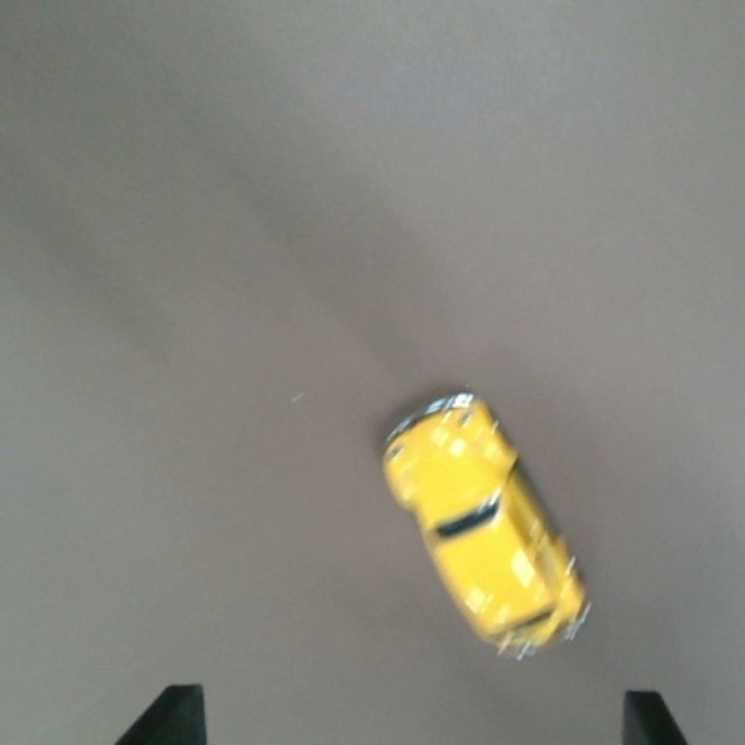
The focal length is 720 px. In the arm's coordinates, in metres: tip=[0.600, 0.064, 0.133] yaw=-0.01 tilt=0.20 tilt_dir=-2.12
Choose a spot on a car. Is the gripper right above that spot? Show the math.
Car: pixel (509, 572)
Going straight down, the gripper lands at: (466, 519)
Error right in the image ~ 0.016 m
Error up in the image ~ -0.021 m
Image right, in the arm's axes = (cos(yaw), sin(yaw)) = (cos(-0.01), sin(-0.01)) = (1.000, -0.010)
Image up, in the arm's axes = (-sin(yaw), cos(yaw)) = (0.010, 1.000)
Move = error right * image right + error up * image up = 0.016 * (1.000, -0.010) + (-0.021) * (0.010, 1.000) = (0.016, -0.021) m
Goal = tip + move = (0.600, 0.064) + (0.016, -0.021) = (0.616, 0.043) m
Distance to move = sqrt(0.016**2 + (-0.021)**2) = 0.026 m
Lined up (within 0.02 m)? 0.026 >= 0.02, so no
